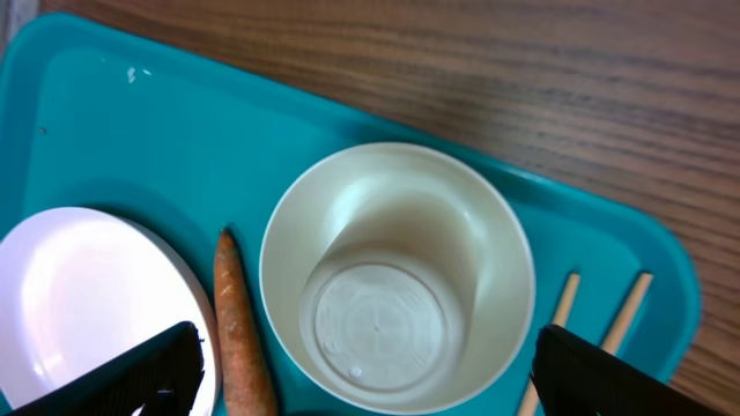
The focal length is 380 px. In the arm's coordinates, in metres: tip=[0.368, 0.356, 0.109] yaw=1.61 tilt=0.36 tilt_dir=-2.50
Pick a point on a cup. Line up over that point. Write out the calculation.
Cup: pixel (397, 270)
Where the gripper would land: (382, 307)
Error right in the picture ≈ 0.005 m
Error up in the picture ≈ 0.013 m
Picture right, in the arm's axes = (cos(yaw), sin(yaw)) = (cos(1.61), sin(1.61)) = (-0.039, 0.999)
Picture up, in the arm's axes = (-sin(yaw), cos(yaw)) = (-0.999, -0.039)
Move = error right × picture right + error up × picture up = 0.005 × (-0.039, 0.999) + 0.013 × (-0.999, -0.039) = (-0.013, 0.004) m
Goal = tip + move = (0.368, 0.356) + (-0.013, 0.004) = (0.355, 0.360) m
Distance to move = √((-0.013)² + 0.004²) = 0.014 m
Already lined up (within 0.02 m)? 0.014 < 0.02, so yes
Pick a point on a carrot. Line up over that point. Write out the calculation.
Carrot: pixel (248, 386)
Where the gripper would land: (382, 307)
Error right in the picture ≈ -0.087 m
Error up in the picture ≈ -0.081 m
Picture right, in the arm's axes = (cos(yaw), sin(yaw)) = (cos(1.61), sin(1.61)) = (-0.039, 0.999)
Picture up, in the arm's axes = (-sin(yaw), cos(yaw)) = (-0.999, -0.039)
Move = error right × picture right + error up × picture up = -0.087 × (-0.039, 0.999) + (-0.081) × (-0.999, -0.039) = (0.084, -0.084) m
Goal = tip + move = (0.368, 0.356) + (0.084, -0.084) = (0.452, 0.272) m
Distance to move = √(0.084² + (-0.084)²) = 0.119 m
Already lined up (within 0.02 m)? 0.119 ≥ 0.02, so no
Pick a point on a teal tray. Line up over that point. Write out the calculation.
Teal tray: pixel (153, 136)
Where the gripper would land: (382, 307)
Error right in the picture ≈ -0.162 m
Error up in the picture ≈ 0.059 m
Picture right, in the arm's axes = (cos(yaw), sin(yaw)) = (cos(1.61), sin(1.61)) = (-0.039, 0.999)
Picture up, in the arm's axes = (-sin(yaw), cos(yaw)) = (-0.999, -0.039)
Move = error right × picture right + error up × picture up = -0.162 × (-0.039, 0.999) + 0.059 × (-0.999, -0.039) = (-0.053, -0.164) m
Goal = tip + move = (0.368, 0.356) + (-0.053, -0.164) = (0.315, 0.192) m
Distance to move = √((-0.053)² + (-0.164)²) = 0.172 m
Already lined up (within 0.02 m)? 0.172 ≥ 0.02, so no
